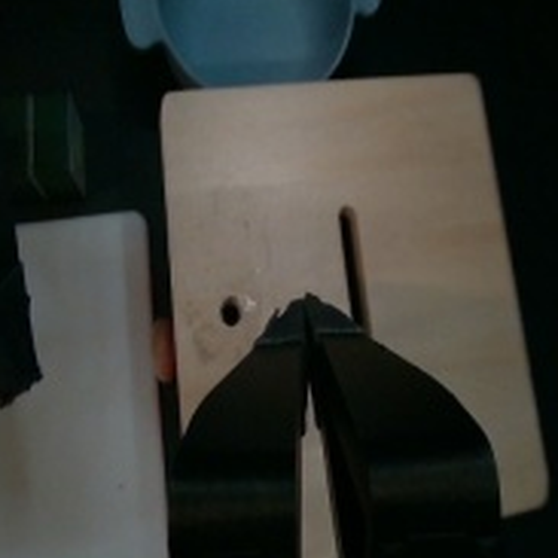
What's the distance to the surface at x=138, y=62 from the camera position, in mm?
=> Somewhere near 317 mm.
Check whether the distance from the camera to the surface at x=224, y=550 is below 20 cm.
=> Yes
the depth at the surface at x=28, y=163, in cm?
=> Estimated at 26.7 cm.
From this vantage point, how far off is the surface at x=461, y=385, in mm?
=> The camera is 203 mm from the surface at x=461, y=385.
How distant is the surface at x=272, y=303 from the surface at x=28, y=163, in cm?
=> approx 16.6 cm
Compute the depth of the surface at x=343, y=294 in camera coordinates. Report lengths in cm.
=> That's 20.1 cm.
